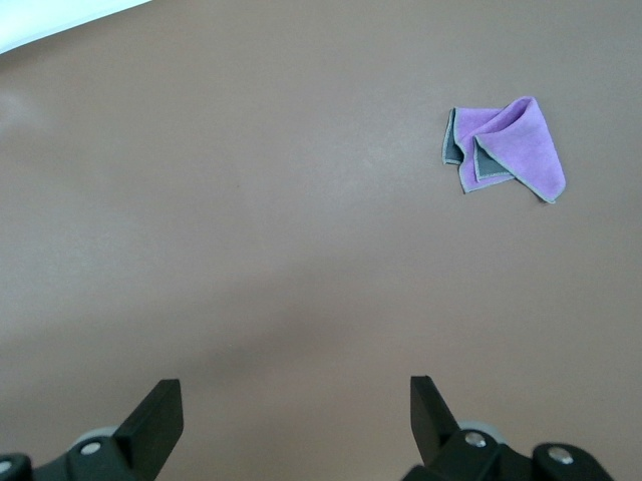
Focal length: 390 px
Give the pixel coordinates of the towel.

(507,148)

What's the depth of the surface at (57,24) in this frame? Tell me briefly.

About 58.7 cm from the camera.

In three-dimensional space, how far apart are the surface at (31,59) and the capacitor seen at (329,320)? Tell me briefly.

I can't find the capacitor in this picture.

